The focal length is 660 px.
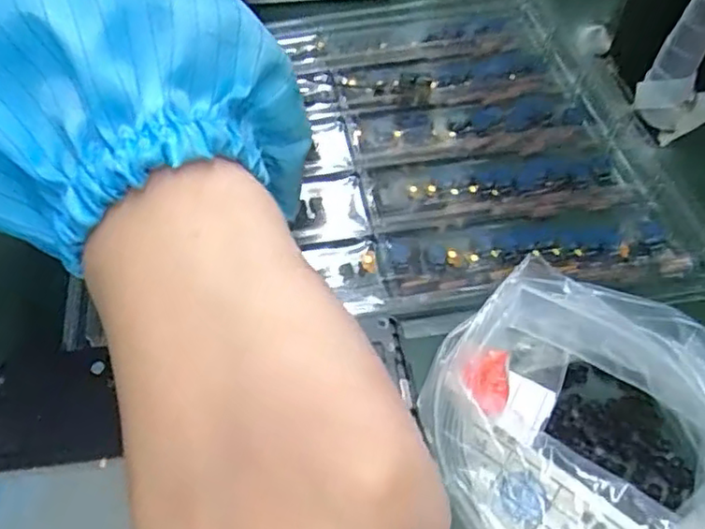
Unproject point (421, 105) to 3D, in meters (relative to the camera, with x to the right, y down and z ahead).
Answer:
(0.036, -0.084, 0.352)

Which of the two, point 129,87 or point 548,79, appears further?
point 548,79

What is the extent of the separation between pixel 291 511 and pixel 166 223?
0.06 m

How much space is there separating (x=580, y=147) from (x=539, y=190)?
0.119ft

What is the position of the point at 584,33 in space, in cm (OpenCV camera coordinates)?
(13.5, -13.5, 39.9)

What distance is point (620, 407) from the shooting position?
0.25m

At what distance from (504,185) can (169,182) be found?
217 millimetres

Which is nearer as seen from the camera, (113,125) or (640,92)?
(113,125)

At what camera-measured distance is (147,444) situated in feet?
0.45

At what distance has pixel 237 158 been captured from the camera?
143 mm

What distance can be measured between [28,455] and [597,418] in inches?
7.96

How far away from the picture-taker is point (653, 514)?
0.638ft

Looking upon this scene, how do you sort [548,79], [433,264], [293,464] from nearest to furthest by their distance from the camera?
[293,464]
[433,264]
[548,79]

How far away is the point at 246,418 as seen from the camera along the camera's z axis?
122 millimetres

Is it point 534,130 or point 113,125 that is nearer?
point 113,125

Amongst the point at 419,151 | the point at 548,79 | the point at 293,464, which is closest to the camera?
the point at 293,464

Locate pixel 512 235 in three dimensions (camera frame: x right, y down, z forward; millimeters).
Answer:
(70, -13, 298)

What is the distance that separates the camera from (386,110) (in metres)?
0.35

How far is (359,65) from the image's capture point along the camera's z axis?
0.37 meters

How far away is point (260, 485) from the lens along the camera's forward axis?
11.9cm

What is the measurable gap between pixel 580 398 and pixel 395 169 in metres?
0.14

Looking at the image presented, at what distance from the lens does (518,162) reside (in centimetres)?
32.9

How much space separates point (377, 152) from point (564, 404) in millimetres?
147
